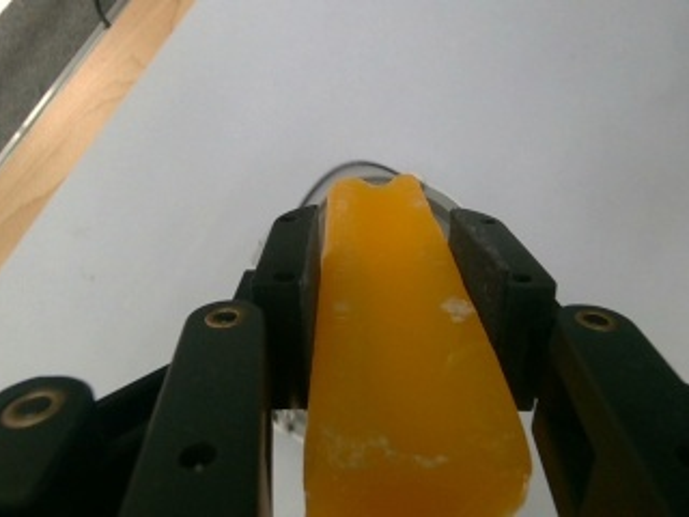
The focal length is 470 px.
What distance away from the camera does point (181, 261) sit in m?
0.27

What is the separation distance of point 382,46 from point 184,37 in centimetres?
13.4

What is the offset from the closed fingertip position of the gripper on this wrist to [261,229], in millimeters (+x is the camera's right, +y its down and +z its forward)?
(-55, -12, 166)

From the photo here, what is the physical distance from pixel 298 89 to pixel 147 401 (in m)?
0.26

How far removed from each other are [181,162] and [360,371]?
9.73 inches

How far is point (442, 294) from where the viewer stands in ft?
0.32

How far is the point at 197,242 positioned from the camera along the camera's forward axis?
27.5 centimetres

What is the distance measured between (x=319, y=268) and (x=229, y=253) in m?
0.18

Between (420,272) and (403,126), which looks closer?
(420,272)

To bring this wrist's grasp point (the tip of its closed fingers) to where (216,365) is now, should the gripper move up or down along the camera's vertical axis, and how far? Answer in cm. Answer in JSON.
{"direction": "down", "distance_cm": 2.0}

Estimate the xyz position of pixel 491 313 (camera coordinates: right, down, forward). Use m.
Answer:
(0.028, 0.010, 0.087)

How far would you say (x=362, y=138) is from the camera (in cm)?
28.1

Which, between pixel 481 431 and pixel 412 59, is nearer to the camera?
pixel 481 431

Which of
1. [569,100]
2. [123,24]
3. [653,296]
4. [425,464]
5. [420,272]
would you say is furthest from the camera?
[123,24]

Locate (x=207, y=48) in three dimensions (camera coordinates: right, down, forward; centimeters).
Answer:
(-9.0, -13.9, 31.0)

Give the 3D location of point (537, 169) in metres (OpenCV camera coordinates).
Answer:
(0.111, -0.052, 0.267)

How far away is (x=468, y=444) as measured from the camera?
6.7 centimetres

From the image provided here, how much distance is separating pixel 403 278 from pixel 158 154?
0.790 feet

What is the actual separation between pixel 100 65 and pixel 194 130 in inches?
4.89

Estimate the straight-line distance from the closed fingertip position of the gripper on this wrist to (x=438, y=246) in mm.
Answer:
21

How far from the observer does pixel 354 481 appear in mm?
65

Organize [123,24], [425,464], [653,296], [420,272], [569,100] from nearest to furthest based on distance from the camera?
1. [425,464]
2. [420,272]
3. [653,296]
4. [569,100]
5. [123,24]

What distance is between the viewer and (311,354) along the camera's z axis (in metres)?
0.09

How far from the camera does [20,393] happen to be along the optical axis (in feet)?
0.21

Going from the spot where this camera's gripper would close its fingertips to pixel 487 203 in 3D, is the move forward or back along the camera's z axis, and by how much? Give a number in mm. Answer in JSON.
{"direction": "forward", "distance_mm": 156}

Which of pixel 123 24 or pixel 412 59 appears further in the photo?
pixel 123 24

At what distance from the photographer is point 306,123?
0.29 m
